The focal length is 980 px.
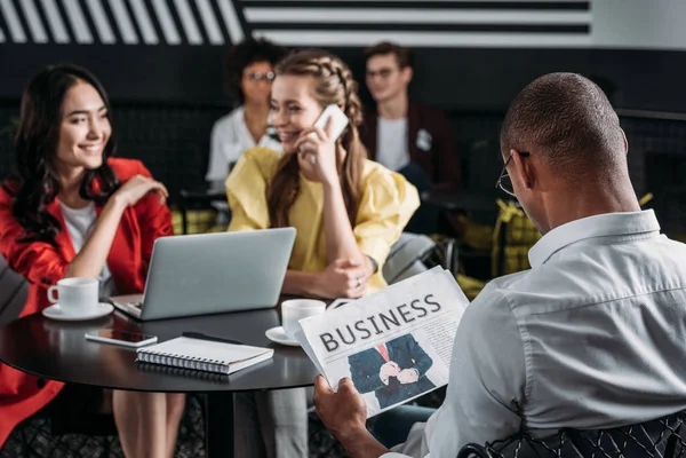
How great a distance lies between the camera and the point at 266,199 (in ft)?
9.64

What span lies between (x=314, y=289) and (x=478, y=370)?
1282 millimetres

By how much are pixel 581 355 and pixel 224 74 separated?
19.2 ft

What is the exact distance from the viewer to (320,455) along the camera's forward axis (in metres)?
3.33

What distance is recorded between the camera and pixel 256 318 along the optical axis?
2334mm

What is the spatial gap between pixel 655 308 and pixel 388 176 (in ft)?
5.42

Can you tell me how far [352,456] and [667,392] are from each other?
0.54 m

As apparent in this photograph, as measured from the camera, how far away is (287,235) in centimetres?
233

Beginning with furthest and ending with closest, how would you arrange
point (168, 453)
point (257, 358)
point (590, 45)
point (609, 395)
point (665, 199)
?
point (590, 45) > point (665, 199) > point (168, 453) > point (257, 358) > point (609, 395)

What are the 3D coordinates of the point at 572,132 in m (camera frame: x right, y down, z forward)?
(0.33, -0.14, 1.42)

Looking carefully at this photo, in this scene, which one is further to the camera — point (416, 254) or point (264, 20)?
point (264, 20)

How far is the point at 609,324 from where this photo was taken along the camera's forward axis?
136 cm

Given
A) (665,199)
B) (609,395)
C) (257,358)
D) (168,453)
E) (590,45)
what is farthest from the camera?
(590,45)

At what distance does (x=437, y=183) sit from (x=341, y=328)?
15.0ft

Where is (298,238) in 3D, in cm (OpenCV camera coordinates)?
(-13, 3, 295)

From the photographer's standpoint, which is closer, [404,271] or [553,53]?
[404,271]

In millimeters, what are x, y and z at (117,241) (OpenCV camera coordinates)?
(-666, 35, 2885)

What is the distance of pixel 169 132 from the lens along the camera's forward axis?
674 cm

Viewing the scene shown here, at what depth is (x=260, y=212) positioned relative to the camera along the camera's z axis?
9.50 ft

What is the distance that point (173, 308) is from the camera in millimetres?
2293

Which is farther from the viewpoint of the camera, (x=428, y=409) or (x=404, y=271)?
(x=404, y=271)

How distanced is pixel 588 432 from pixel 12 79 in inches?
246

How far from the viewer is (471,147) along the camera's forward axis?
6719 millimetres
